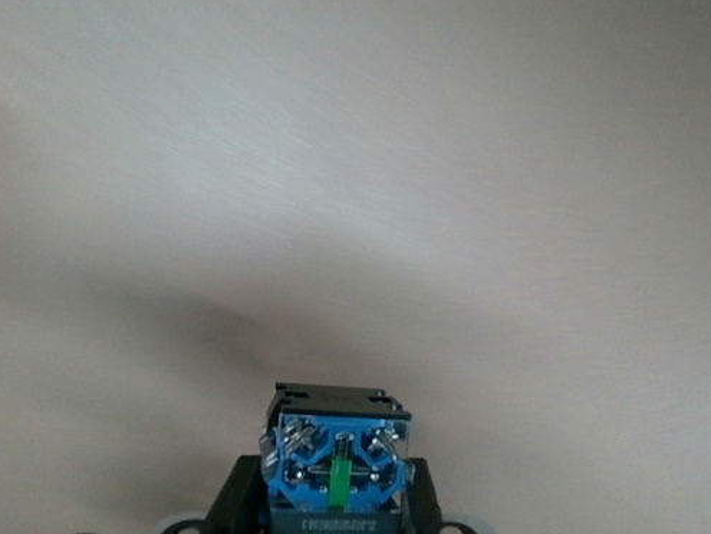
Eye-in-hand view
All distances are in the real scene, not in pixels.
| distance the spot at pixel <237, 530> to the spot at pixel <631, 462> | 6.5in. |
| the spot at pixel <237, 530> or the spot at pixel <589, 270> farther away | The spot at pixel <589, 270>. |
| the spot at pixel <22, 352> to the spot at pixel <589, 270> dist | 8.2in. |
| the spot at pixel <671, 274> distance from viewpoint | 8.4in. |
